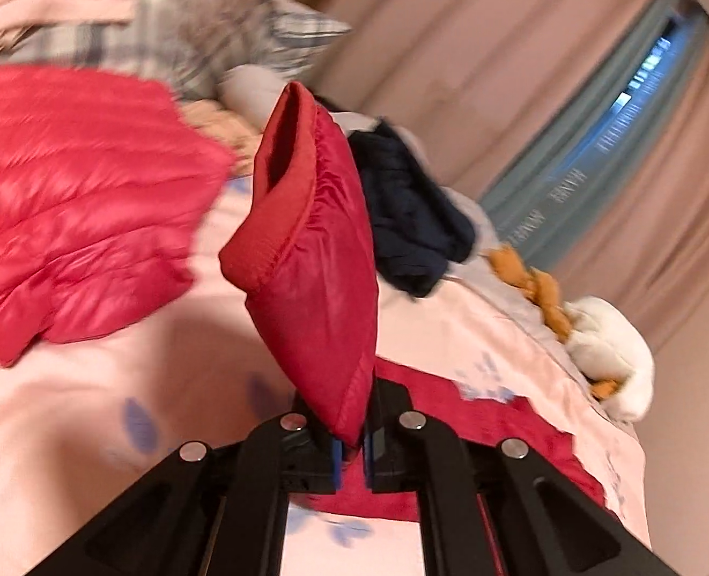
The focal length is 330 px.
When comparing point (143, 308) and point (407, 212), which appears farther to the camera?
point (407, 212)

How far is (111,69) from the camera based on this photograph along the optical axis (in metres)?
0.277

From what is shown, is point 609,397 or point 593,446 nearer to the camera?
point 593,446

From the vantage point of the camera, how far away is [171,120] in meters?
0.320

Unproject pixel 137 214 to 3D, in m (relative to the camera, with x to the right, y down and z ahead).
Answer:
(-0.184, -0.060, 0.232)

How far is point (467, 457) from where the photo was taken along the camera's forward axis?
0.213ft

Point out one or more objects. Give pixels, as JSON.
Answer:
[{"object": "sleeve cuff", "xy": [272, 235]}]

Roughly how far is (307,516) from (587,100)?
1.472 m

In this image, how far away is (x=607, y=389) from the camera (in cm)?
71.6

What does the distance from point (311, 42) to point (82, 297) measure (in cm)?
94.7

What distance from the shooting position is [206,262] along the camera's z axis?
0.335 m

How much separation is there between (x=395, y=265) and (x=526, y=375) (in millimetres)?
394

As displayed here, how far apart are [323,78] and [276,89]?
0.782 m

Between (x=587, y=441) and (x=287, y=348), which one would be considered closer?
(x=287, y=348)

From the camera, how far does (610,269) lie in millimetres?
1166

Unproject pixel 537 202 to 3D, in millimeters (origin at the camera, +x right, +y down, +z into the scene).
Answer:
(756, -342, 1180)

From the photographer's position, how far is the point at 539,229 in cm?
122.3

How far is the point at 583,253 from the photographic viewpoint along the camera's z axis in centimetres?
118.6
